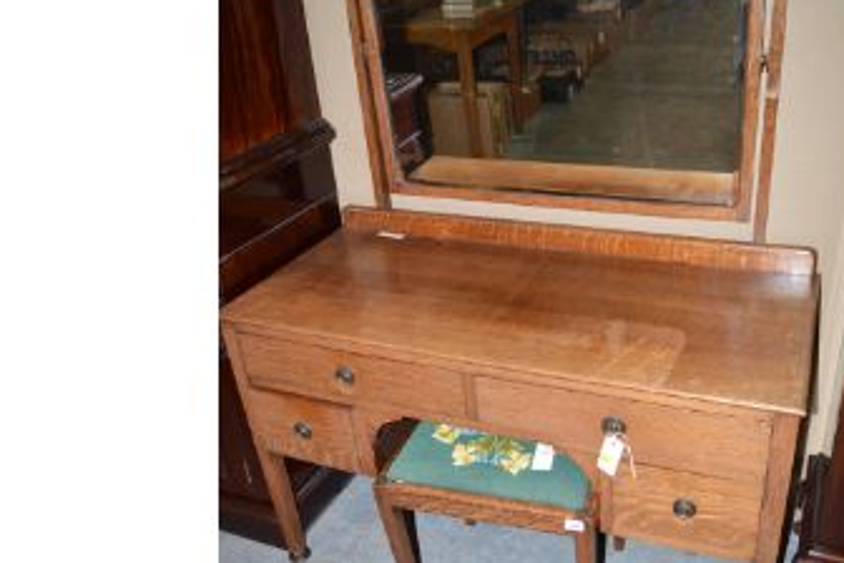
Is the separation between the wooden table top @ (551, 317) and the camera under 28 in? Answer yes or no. no
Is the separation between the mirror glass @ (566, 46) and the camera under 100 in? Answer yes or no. yes
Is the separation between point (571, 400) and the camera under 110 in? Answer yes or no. yes
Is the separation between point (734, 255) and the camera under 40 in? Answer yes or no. no
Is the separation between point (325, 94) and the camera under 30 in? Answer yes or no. no
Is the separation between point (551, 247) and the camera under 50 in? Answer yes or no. no
